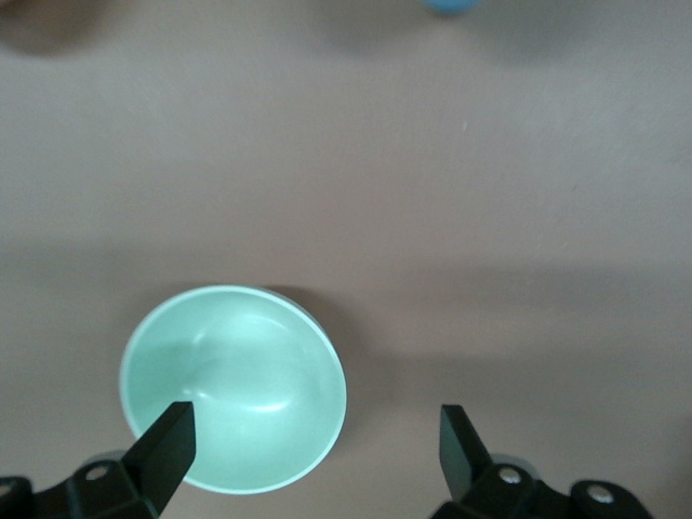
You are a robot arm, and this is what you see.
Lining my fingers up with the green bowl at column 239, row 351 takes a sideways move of 6.5 cm left.
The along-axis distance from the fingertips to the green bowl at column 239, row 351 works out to 12.9 cm.
